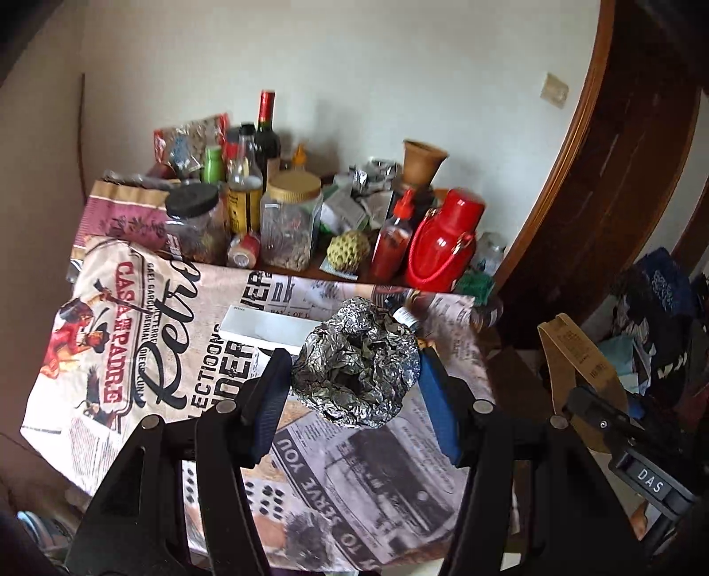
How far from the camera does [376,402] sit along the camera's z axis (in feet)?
0.330

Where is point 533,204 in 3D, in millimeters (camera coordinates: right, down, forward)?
(573, -260, 712)

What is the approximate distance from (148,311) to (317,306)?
28.8 centimetres

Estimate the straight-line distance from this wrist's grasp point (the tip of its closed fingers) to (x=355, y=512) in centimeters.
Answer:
23.7

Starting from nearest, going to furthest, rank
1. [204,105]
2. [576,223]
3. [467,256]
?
[467,256] < [204,105] < [576,223]

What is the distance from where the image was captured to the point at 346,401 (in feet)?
0.324

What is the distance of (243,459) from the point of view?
6.0 centimetres

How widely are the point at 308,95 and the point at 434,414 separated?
666 mm

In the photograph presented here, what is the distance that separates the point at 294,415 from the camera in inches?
11.80

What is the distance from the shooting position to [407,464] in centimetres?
27.5

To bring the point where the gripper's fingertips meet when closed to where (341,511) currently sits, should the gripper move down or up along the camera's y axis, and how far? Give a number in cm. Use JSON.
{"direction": "down", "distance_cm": 21.5}

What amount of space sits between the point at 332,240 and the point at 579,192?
5.031 feet

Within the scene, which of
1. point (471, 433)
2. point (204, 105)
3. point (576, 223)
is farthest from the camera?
point (576, 223)

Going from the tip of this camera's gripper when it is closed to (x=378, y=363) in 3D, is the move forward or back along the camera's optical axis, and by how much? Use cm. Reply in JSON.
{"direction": "back", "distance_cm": 2.4}

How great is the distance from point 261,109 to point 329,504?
2.007 ft

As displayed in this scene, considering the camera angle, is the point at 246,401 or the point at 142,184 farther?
the point at 142,184

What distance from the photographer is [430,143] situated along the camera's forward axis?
0.607 metres

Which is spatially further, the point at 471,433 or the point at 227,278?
the point at 227,278

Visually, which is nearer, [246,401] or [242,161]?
[246,401]

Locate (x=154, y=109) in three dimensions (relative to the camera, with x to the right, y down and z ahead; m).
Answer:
(-0.546, -0.480, 0.470)

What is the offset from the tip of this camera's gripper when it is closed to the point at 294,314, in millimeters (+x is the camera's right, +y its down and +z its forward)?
(-93, 11, 283)

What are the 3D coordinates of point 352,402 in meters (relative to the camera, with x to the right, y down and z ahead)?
(-0.001, 0.045, 0.099)

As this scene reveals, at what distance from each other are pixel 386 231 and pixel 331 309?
6.47 inches

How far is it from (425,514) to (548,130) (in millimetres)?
899

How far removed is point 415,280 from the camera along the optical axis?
44.9cm

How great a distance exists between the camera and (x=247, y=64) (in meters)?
0.444

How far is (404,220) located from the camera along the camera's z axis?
0.447 meters
